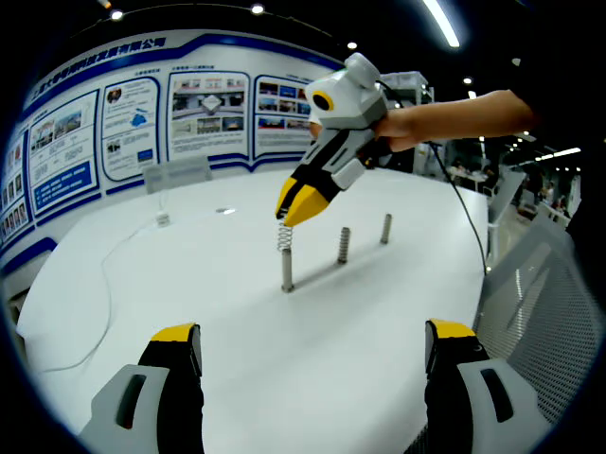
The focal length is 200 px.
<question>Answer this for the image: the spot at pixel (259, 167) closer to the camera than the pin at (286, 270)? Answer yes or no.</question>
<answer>no</answer>
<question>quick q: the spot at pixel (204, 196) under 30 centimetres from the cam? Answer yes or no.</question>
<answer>no</answer>
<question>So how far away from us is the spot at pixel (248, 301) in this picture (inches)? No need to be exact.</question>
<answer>Close to 9 inches.</answer>
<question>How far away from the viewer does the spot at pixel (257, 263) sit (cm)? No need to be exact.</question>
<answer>Approximately 30 centimetres.</answer>
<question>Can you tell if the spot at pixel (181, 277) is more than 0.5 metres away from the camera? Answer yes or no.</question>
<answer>no</answer>
